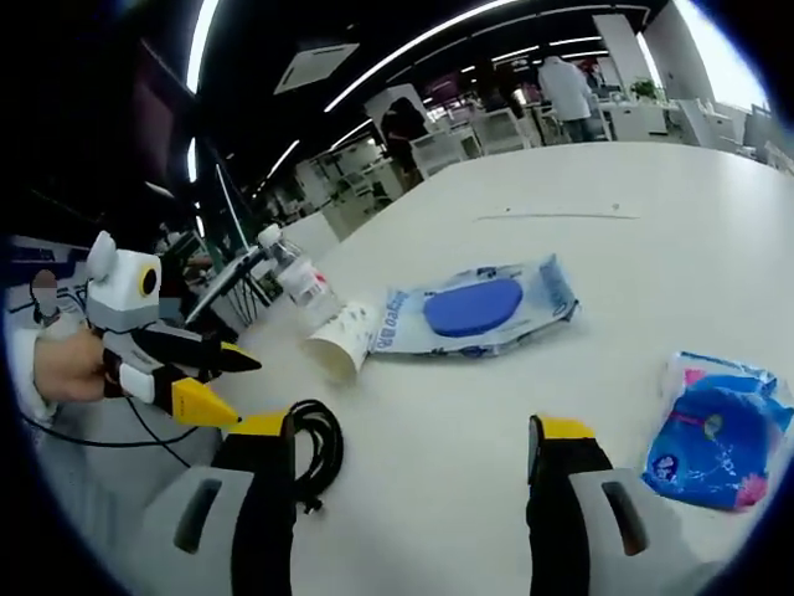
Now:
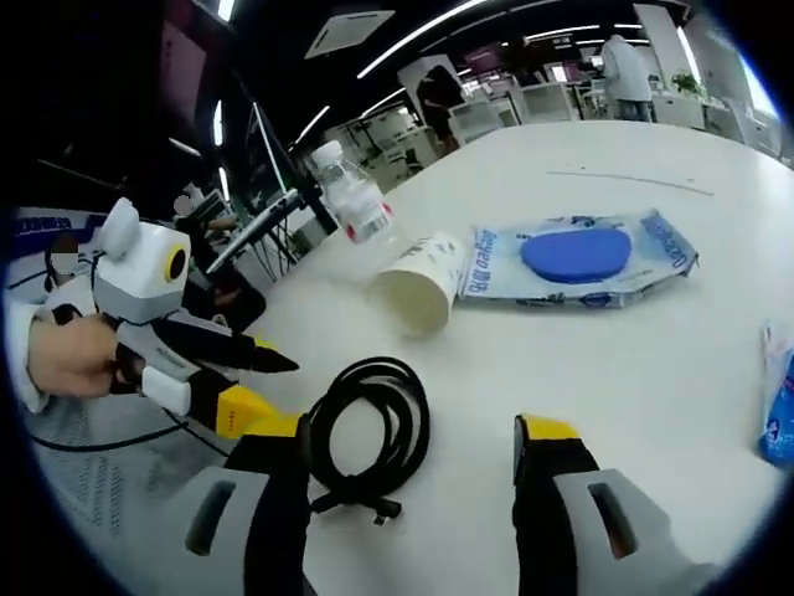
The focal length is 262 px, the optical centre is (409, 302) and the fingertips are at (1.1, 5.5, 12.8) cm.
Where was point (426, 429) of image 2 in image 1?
[338, 449]
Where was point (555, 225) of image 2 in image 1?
[461, 279]
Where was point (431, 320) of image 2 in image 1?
[345, 373]
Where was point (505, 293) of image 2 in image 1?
[403, 348]
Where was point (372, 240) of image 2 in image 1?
[310, 304]
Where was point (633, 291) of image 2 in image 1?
[506, 342]
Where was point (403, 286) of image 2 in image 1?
[322, 349]
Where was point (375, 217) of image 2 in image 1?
[309, 287]
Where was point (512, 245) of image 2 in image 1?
[419, 302]
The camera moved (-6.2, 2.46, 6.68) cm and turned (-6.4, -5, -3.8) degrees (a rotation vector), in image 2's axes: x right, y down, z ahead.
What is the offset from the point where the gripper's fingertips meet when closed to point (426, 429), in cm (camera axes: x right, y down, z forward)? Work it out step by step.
Same point in image 1: (338, 449)
Lens distortion: too large to triangulate
Depth ≈ 14.6 cm
Right of the camera ≈ 1.1 cm
Down from the camera ≈ 7.8 cm
From the fingertips = (right, down, depth) − fingertips = (1.1, 7.8, 14.6) − (1.1, 5.5, 12.8) = (0.0, 2.3, 1.8) cm
Is that point where the fingertips would close? no
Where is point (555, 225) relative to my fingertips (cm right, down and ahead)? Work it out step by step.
Same point in image 1: (461, 279)
Lens distortion: too large to triangulate
Depth ≈ 24.0 cm
Right of the camera ≈ 15.6 cm
Down from the camera ≈ -8.2 cm
From the fingertips = (right, down, depth) − fingertips = (15.6, -8.2, 24.0) − (1.1, 5.5, 12.8) = (14.5, -13.7, 11.2) cm
Is that point where the fingertips would close? no
